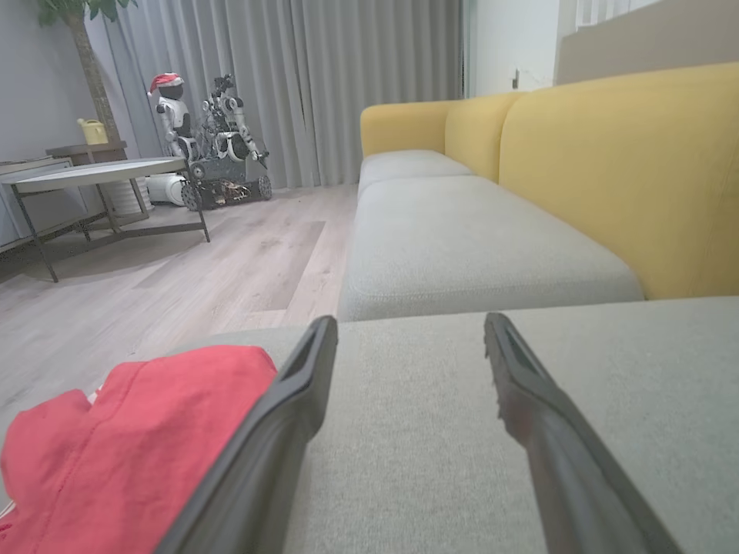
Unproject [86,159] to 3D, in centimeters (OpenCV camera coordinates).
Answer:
(-172.2, -71.6, 245.4)

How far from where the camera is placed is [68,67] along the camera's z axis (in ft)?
9.315

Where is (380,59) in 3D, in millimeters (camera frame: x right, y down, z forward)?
(103, -1900, 3348)

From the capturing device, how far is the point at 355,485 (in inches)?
10.27

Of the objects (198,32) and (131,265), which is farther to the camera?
(198,32)

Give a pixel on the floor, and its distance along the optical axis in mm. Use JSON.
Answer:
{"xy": [69, 308], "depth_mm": 1558}

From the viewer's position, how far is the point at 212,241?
2.242m

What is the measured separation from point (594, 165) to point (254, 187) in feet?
9.332

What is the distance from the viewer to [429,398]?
0.329 meters

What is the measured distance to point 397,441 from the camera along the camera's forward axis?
0.290m

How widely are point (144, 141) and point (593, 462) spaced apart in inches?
170.40

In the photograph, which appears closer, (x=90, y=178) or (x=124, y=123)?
(x=90, y=178)

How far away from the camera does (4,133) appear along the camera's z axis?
2321 millimetres

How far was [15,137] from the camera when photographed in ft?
7.852

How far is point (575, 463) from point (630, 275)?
0.752 m

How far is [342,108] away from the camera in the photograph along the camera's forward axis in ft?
11.481

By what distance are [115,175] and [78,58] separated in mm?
1917

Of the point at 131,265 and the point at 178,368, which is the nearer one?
the point at 178,368
